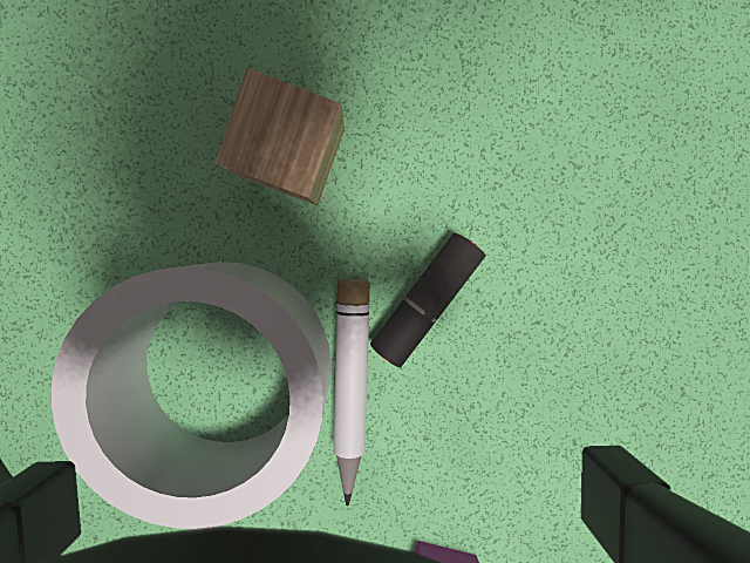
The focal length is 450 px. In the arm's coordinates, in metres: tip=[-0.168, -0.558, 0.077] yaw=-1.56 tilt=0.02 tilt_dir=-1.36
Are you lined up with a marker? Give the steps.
Marker: pixel (350, 379)
Spot straight below the gripper: (346, 361)
Offset right in the picture ~ 0.002 m
Offset up in the picture ~ -0.008 m
Picture right, in the arm's axes = (cos(yaw), sin(yaw)) = (cos(-1.56), sin(-1.56)) = (0.011, -1.000)
Picture up, in the arm's axes = (-sin(yaw), cos(yaw)) = (1.000, 0.011)
Move = offset right * picture right + offset up * picture up = 0.002 * (0.011, -1.000) + (-0.008) * (1.000, 0.011) = (-0.008, -0.002) m
New position = tip + move = (-0.168, -0.558) + (-0.008, -0.002) = (-0.176, -0.560) m
Distance to move = sqrt((-0.008)**2 + (-0.002)**2) = 0.008 m
Lined up (within 0.02 m)? 0.008 < 0.02, so yes
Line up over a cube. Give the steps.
Cube: pixel (281, 136)
Spot straight below the gripper: (346, 361)
Offset right in the picture ~ -0.021 m
Offset up in the picture ~ 0.095 m
Picture right, in the arm's axes = (cos(yaw), sin(yaw)) = (cos(-1.56), sin(-1.56)) = (0.011, -1.000)
Picture up, in the arm's axes = (-sin(yaw), cos(yaw)) = (1.000, 0.011)
Move = offset right * picture right + offset up * picture up = -0.021 * (0.011, -1.000) + 0.095 * (1.000, 0.011) = (0.095, 0.022) m
New position = tip + move = (-0.168, -0.558) + (0.095, 0.022) = (-0.073, -0.536) m
Distance to move = sqrt(0.095**2 + 0.022**2) = 0.098 m
Lined up to begin with (within 0.02 m)? 0.098 >= 0.02, so no
